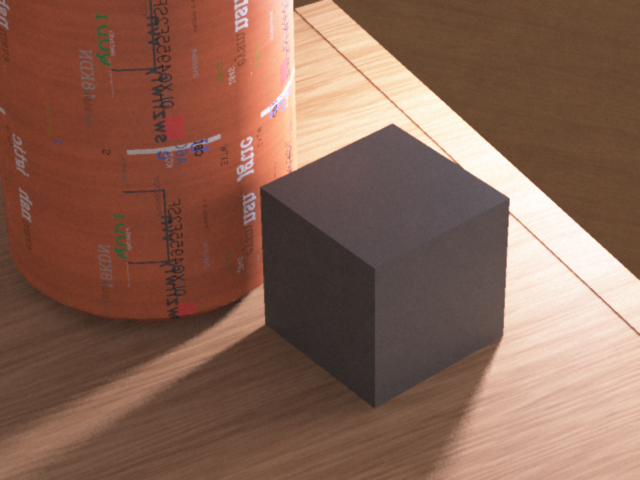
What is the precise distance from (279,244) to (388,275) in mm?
43

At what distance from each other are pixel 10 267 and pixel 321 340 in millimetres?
108

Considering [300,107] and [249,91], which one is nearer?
[249,91]

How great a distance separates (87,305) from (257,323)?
0.050m

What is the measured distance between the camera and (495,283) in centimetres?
60.6

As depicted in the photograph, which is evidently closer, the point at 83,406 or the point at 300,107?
the point at 83,406

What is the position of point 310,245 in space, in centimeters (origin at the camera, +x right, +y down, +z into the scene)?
(-0.3, 0.2, 58.8)

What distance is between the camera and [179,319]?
2.064ft

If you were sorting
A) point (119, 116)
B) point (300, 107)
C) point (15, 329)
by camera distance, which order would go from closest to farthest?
point (119, 116) → point (15, 329) → point (300, 107)

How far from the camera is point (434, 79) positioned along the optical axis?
3496mm

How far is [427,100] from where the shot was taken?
2.365 ft

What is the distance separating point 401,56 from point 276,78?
297.0cm

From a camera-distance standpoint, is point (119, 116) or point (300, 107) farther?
point (300, 107)

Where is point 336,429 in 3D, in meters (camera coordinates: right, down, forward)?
(0.005, 0.053, 0.589)

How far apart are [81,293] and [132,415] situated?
45 millimetres

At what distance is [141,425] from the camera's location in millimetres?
592

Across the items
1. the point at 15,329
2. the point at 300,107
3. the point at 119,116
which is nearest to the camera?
the point at 119,116

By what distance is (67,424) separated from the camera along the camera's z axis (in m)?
0.592

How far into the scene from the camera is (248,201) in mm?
610

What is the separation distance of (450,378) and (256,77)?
4.02 inches

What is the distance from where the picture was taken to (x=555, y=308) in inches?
24.83

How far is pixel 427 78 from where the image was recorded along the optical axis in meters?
3.498

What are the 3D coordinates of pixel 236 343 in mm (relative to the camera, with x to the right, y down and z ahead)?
(-24, 30, 620)
